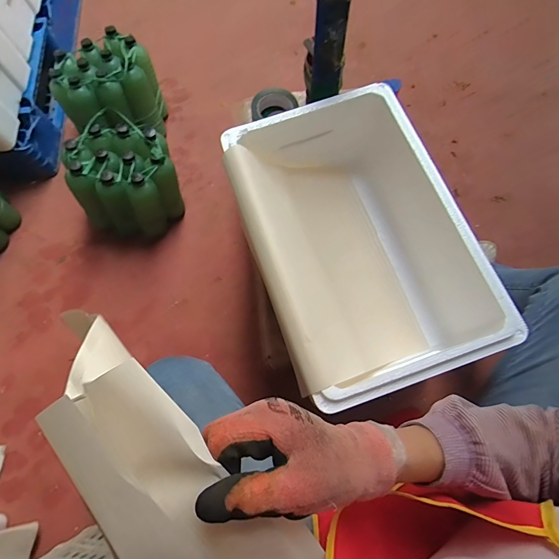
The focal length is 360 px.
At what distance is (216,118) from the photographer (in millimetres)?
1146

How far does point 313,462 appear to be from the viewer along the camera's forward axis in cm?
24.1

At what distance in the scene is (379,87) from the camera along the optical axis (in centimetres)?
59.7

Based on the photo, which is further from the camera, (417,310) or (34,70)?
(34,70)

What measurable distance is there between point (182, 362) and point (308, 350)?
16.7 centimetres

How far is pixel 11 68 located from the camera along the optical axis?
979mm

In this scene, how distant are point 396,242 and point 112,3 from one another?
133.7 centimetres

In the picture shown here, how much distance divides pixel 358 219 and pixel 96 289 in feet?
2.388

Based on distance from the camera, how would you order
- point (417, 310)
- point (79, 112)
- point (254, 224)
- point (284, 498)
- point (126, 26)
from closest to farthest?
point (284, 498) < point (254, 224) < point (417, 310) < point (79, 112) < point (126, 26)

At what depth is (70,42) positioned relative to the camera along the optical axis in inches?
45.62

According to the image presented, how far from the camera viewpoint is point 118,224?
98.2 cm

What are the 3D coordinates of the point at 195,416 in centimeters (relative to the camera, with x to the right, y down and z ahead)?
(-10.1, 16.4, 43.5)

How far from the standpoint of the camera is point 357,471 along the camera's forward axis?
0.259 m

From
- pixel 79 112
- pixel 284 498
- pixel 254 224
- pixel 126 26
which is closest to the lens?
pixel 284 498

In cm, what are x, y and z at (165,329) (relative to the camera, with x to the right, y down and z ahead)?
(-30.3, 13.3, 96.6)

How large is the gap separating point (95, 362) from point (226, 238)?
73.7 centimetres

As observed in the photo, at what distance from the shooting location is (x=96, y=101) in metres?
0.952

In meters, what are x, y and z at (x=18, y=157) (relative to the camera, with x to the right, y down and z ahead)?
(-0.747, -0.348, 1.035)

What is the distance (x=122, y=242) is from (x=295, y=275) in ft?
2.240

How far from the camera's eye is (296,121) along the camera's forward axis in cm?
69.6

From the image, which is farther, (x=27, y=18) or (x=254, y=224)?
(x=27, y=18)

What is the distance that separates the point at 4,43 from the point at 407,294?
1200 millimetres

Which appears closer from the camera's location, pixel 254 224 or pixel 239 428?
pixel 239 428
